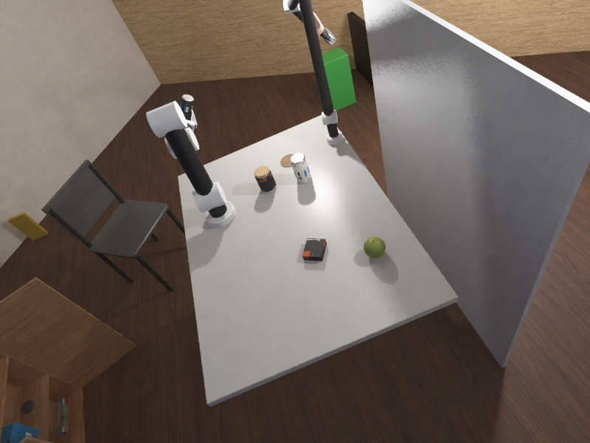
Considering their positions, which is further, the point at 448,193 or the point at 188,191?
the point at 188,191

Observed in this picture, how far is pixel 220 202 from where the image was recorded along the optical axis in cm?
153.3

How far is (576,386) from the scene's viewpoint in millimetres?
1678

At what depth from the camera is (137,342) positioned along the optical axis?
96.63 inches

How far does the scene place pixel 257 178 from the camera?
160.4cm

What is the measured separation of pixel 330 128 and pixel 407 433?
1.430 m

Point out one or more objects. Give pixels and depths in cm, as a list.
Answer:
- box (314, 249): 136.7 cm
- can (186, 105): 172.8 cm
- jar (265, 179): 159.9 cm

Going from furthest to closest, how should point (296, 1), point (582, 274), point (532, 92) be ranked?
point (582, 274), point (296, 1), point (532, 92)

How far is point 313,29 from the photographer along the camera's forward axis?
141.8 centimetres

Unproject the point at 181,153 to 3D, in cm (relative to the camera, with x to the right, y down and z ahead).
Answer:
(-42.3, -25.0, 140.6)

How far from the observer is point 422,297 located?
117.3cm

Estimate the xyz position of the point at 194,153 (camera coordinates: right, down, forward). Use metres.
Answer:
(-0.381, -0.258, 1.433)

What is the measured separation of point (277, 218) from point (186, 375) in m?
1.260

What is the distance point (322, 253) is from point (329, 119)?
632mm

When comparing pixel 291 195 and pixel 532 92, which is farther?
pixel 291 195

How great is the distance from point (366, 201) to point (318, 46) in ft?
2.064

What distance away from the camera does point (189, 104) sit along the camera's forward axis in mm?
1726

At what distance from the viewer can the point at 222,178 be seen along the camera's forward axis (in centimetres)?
182.0
